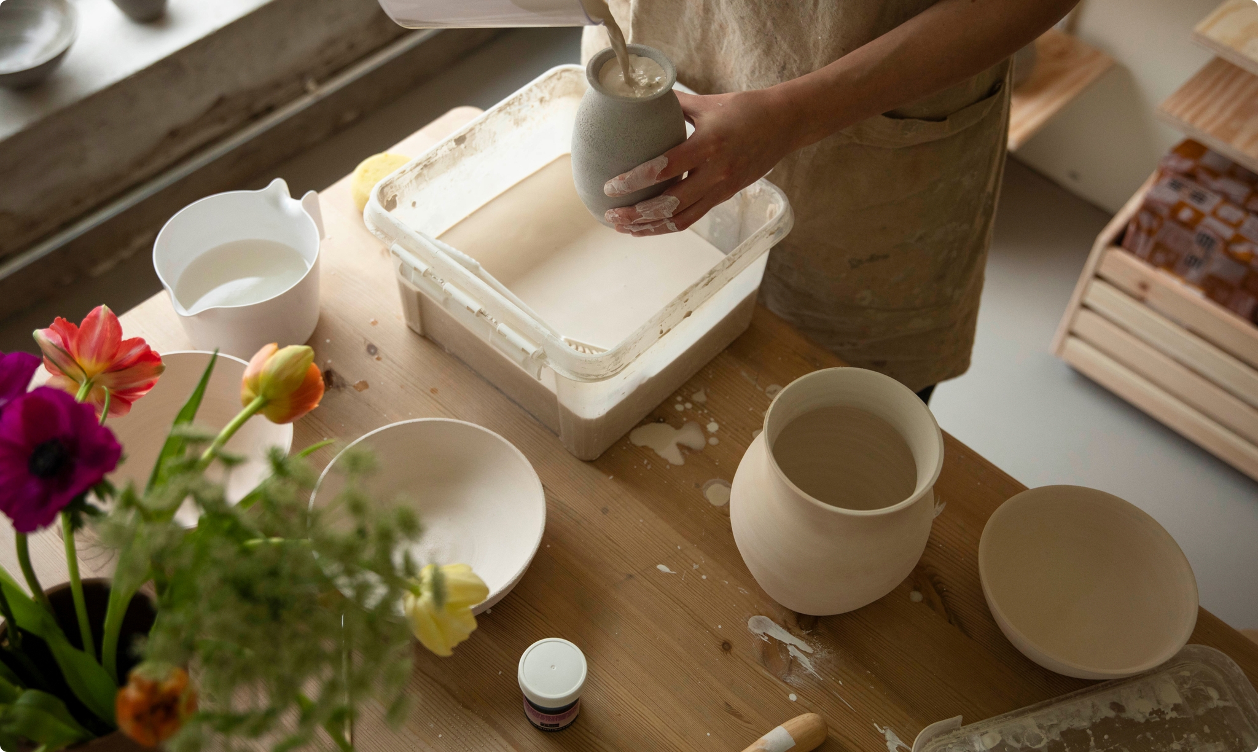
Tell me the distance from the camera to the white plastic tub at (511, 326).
109.4 cm
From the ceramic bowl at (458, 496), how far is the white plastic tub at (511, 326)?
16.9 cm
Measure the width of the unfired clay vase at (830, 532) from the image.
21.0 cm
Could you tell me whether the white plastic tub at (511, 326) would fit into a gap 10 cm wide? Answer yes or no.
no
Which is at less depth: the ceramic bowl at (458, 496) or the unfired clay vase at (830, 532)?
the unfired clay vase
